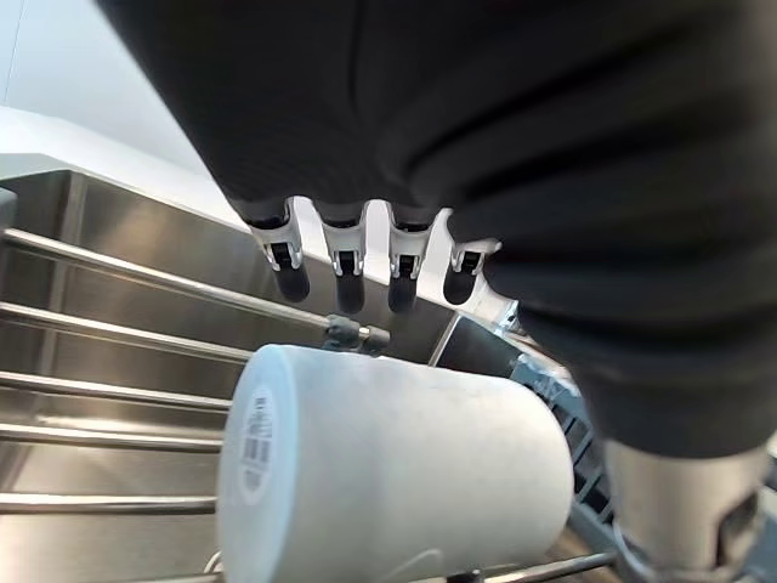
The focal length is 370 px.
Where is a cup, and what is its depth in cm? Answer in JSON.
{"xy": [400, 475], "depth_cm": 10.2}
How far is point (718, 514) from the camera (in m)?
0.081
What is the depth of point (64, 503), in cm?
16.8
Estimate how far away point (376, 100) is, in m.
0.059
